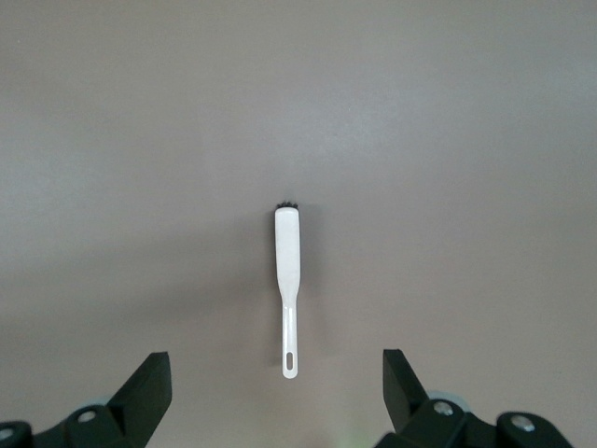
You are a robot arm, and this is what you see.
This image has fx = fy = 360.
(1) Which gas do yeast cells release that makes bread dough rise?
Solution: Yeast cells release carbon dioxide, which makes the dough rise.
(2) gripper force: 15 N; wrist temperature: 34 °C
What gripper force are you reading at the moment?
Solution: The gripper force reading is 15 N.
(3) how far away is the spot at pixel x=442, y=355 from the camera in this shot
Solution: 67.8 cm
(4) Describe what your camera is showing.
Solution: A slim, pale-handled tool with dark bristles at its tip lies on a plain greyish surface, with two gripper fingers visible at the lower edge.
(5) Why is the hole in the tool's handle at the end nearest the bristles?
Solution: It isn't; the hole is at the opposite end of the handle from the bristles.
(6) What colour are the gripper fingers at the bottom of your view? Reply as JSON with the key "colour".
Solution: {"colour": "black"}
